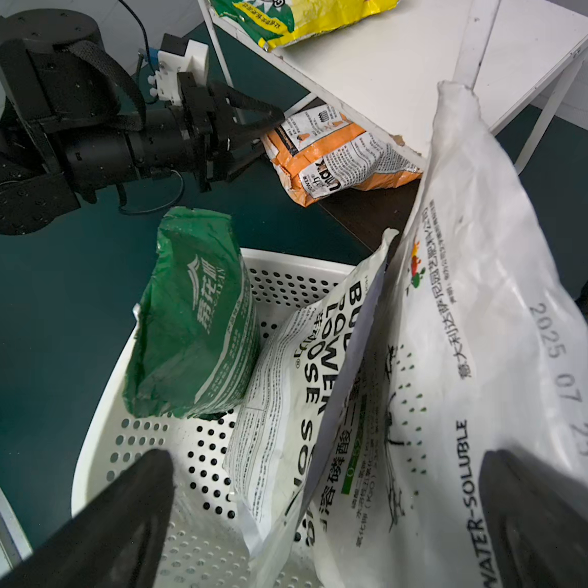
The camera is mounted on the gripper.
which direction should the robot hand go, and how much, to face the white bag at <479, 375> straight on
Answer:
right 50 mm and up 14 mm
Vertical offset of the perforated basket at <205, 554> w.r.t. gripper axis, gripper frame.
Answer:
down 209 mm
how far is the hand from the green bag at <195, 351> at the finger tips
Answer:
140 mm
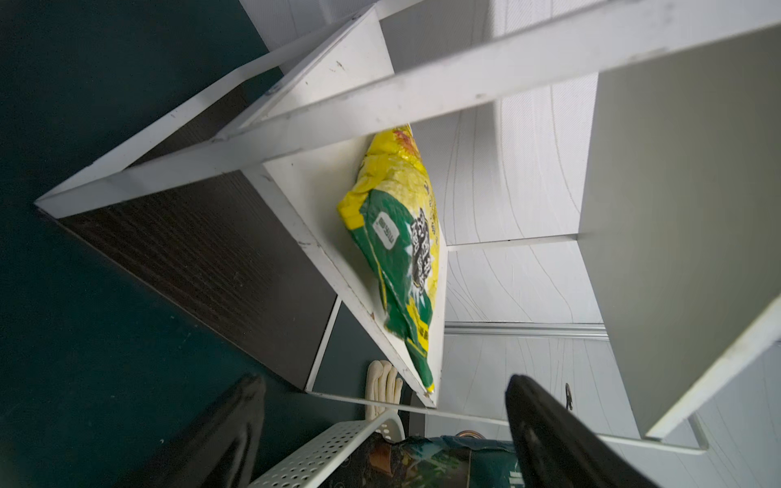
which direction should the robot hand go, and how much, to face the white perforated basket at <307, 466> straight on
Answer:
left 74 mm and down 213 mm
